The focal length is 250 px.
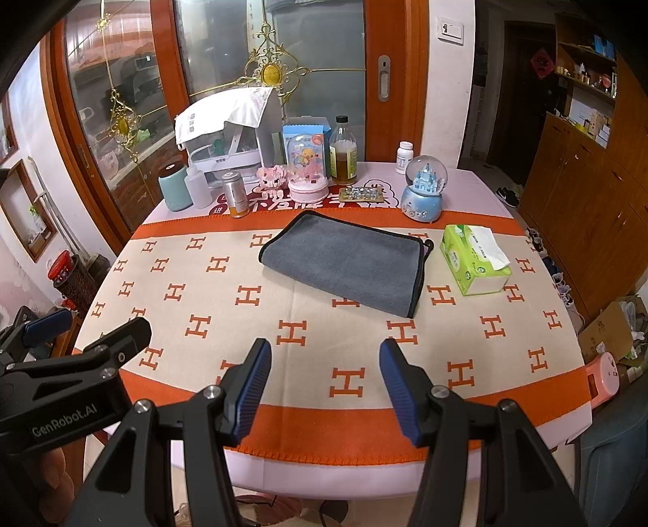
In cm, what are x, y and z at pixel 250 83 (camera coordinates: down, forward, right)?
(-62.5, 58.8, -23.9)

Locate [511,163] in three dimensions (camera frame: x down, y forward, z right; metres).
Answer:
(-1.424, 2.165, 2.305)

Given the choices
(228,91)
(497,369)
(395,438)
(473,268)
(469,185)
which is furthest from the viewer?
(469,185)

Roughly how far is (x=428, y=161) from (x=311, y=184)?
0.949 feet

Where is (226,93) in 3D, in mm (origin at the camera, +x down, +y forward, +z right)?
(-530, 521, -281)

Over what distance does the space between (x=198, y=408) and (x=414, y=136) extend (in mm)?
886

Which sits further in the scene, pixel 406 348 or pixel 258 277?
pixel 258 277

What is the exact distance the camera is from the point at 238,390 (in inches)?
3.16

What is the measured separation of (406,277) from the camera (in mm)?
425

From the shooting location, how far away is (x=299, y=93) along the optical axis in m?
0.64

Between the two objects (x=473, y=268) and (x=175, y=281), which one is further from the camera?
(x=175, y=281)

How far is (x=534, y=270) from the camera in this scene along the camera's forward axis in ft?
1.41

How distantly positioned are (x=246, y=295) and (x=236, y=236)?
18.3 centimetres

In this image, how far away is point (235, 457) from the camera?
25.6cm

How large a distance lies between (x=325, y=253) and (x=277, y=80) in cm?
60.4

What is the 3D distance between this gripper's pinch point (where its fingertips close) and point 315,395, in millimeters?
225

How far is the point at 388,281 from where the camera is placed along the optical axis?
423mm

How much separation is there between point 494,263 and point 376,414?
0.32 m

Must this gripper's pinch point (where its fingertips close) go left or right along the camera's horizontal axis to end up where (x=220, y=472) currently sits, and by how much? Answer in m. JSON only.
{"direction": "left", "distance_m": 0.029}

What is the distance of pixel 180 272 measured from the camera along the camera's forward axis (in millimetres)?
483

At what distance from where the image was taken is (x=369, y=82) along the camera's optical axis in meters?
0.59

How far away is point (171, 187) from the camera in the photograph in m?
0.59

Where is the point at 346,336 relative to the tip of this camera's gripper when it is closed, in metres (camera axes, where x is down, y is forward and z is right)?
(0.052, 0.245, 0.031)

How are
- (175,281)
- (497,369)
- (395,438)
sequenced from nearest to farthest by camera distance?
(395,438) < (497,369) < (175,281)

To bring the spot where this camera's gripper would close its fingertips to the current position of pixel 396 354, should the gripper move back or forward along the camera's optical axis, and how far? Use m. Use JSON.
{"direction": "back", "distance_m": 0.020}

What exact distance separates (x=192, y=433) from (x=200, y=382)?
330mm

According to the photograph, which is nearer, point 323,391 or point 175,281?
point 323,391
